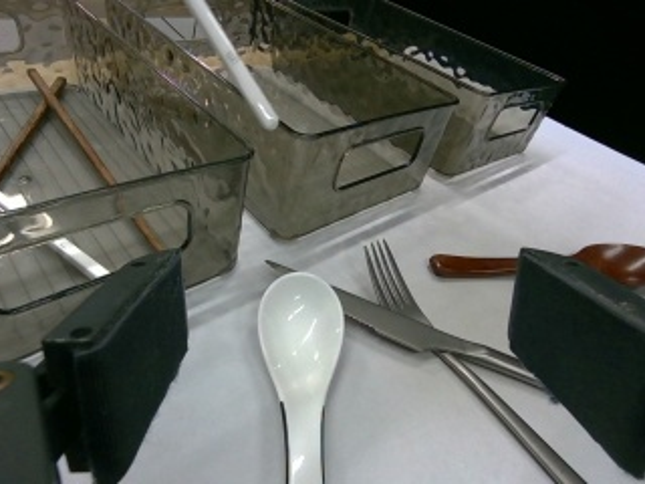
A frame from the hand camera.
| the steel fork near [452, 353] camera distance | 23.1 cm |
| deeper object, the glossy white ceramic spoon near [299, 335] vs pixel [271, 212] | pixel [271, 212] |
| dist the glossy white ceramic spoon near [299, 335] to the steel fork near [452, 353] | 8.3 cm |
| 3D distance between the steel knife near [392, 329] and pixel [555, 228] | 20.5 cm |
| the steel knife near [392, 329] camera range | 23.1 cm |
